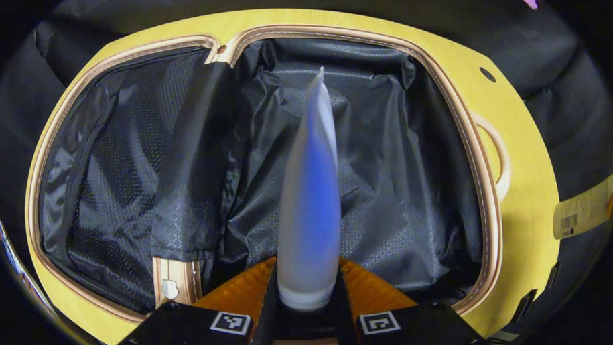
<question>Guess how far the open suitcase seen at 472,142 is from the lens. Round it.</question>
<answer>Roughly 13 centimeters</answer>
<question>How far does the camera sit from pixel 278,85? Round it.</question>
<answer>Roughly 20 centimeters</answer>
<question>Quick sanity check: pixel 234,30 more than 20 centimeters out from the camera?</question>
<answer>Yep</answer>
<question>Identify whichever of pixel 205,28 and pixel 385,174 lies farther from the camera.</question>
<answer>Pixel 205,28</answer>
